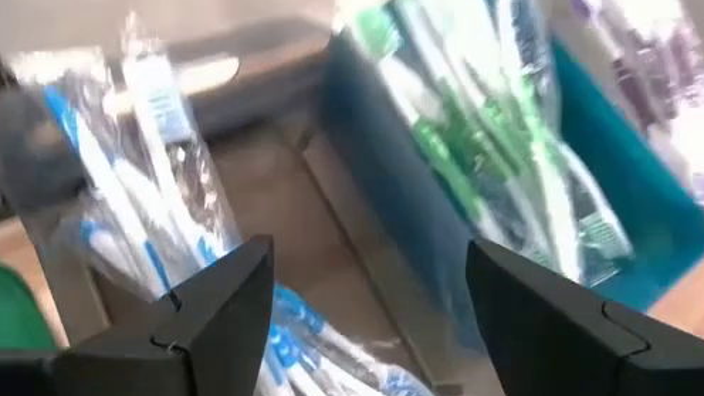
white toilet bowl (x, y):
No white toilet bowl visible.
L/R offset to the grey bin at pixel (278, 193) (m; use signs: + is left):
0.040
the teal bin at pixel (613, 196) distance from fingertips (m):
0.203
